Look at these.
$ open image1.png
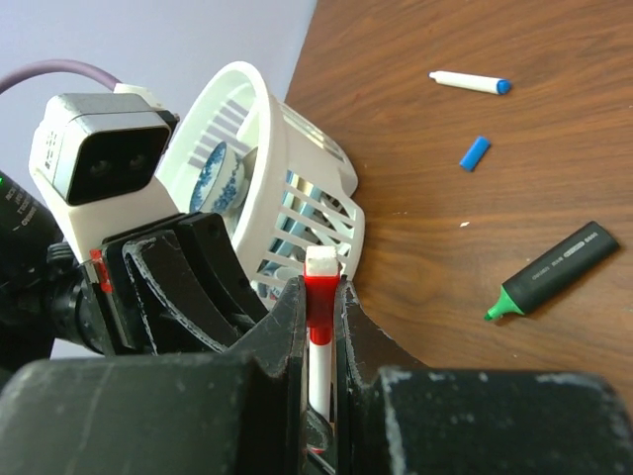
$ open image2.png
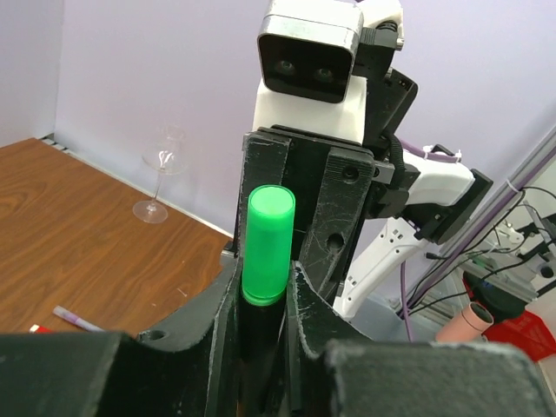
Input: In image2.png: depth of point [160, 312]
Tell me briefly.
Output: Point [160, 312] sits about 606 millimeters away.
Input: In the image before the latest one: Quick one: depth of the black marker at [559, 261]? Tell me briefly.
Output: Roughly 258 millimeters from the viewpoint.
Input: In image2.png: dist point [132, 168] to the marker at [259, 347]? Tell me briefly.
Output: They're about 887 millimeters apart.
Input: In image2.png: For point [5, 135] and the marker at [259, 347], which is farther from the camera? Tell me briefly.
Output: Probably point [5, 135].
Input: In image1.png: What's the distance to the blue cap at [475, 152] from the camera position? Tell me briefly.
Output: It's 347 millimeters away.
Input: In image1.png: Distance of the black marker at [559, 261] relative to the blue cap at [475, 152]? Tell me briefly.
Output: It comes to 131 millimeters.
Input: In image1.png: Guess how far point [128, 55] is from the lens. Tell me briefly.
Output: Estimated at 618 millimeters.
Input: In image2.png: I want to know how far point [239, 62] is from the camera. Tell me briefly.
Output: Point [239, 62] sits about 715 millimeters away.
